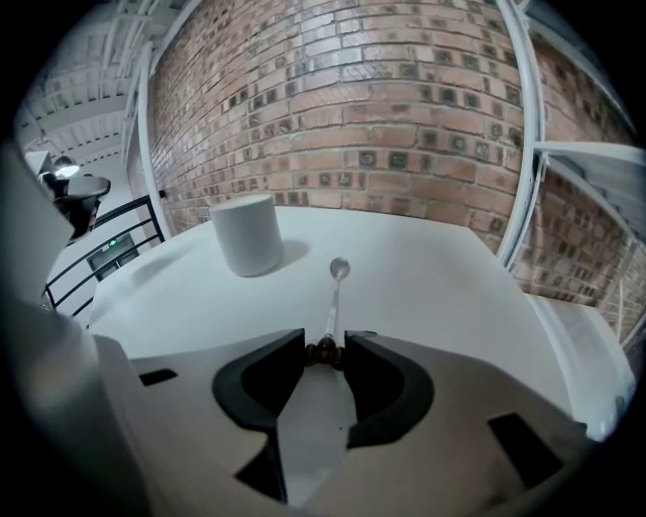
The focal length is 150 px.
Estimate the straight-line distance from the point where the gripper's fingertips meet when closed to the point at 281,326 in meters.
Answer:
0.041

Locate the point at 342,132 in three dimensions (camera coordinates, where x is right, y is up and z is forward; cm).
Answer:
(5.1, 33.9, 34.9)

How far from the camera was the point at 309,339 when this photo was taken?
0.417ft

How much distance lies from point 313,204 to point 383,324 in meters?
0.451

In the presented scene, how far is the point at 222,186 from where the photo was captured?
63.9 cm

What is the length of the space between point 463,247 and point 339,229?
0.257 meters

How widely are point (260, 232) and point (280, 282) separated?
0.210 ft

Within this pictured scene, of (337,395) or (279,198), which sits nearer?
(337,395)

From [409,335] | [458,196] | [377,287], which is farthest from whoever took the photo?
[458,196]

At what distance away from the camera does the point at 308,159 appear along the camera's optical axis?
42.6 centimetres

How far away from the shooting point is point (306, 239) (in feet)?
0.932

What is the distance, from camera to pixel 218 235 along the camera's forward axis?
163 mm

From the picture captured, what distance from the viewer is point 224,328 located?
124 millimetres

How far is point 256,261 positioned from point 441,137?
477 millimetres

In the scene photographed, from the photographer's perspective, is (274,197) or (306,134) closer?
(306,134)

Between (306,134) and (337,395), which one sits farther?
(306,134)

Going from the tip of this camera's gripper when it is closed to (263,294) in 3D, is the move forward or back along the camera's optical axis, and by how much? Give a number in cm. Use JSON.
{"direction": "forward", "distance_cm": 5.8}

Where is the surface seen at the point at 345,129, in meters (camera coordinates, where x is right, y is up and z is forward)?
(0.059, 0.343, 0.342)

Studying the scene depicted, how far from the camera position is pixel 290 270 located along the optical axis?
20.3 cm

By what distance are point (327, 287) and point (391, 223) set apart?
0.262 meters

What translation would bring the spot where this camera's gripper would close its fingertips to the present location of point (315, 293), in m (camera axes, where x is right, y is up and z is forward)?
(-0.003, 0.012, 0.058)

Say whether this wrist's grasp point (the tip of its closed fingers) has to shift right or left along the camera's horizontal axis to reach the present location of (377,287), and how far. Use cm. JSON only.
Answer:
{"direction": "right", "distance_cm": 6.8}

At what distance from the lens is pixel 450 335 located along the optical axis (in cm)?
10.4

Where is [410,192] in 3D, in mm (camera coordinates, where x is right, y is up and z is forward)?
(231, 171, 360)

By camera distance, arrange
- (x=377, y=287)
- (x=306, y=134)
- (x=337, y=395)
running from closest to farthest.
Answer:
(x=337, y=395) → (x=377, y=287) → (x=306, y=134)

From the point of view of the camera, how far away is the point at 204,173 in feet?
2.144

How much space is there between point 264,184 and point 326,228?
382 millimetres
